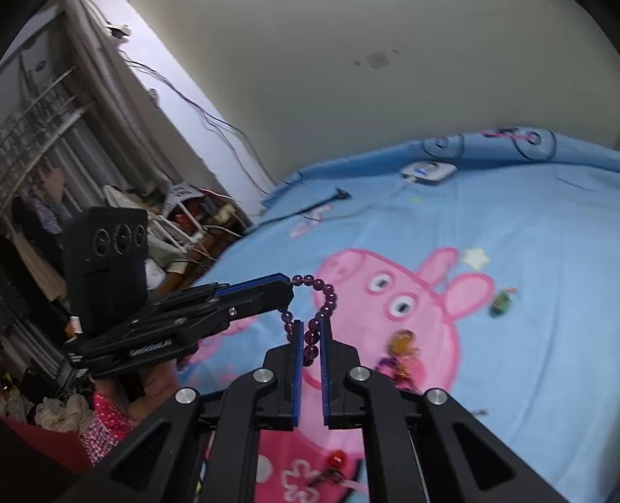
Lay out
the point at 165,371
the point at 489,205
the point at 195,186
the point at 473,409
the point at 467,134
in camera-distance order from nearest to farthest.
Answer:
the point at 473,409
the point at 165,371
the point at 489,205
the point at 467,134
the point at 195,186

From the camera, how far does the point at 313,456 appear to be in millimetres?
150

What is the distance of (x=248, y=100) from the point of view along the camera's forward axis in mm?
573

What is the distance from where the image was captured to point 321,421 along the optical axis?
0.568ft

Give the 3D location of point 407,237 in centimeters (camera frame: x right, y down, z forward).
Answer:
(11.8, -1.8, 28.7)

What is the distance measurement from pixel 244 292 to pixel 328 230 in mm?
276

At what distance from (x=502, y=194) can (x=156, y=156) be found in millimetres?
1195

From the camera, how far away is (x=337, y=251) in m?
0.348

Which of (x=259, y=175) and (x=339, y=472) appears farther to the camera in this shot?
(x=259, y=175)

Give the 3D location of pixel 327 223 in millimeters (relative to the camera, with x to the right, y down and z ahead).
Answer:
(30, -48, 427)

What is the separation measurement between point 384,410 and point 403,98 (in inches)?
16.97

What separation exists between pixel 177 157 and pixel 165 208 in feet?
0.678

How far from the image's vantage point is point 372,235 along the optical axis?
329 millimetres

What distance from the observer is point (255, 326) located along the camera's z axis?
32.4 cm

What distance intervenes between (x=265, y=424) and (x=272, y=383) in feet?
0.049

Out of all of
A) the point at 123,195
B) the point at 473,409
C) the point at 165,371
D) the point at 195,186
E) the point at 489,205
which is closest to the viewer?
the point at 473,409

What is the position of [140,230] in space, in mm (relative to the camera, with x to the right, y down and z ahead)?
(-138, -19, 169)

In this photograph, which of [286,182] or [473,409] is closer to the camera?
[473,409]

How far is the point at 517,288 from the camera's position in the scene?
15.4cm

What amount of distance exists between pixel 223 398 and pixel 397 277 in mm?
221

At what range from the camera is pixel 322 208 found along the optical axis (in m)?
0.489

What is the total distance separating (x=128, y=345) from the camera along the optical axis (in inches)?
3.97

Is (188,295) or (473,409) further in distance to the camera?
(188,295)
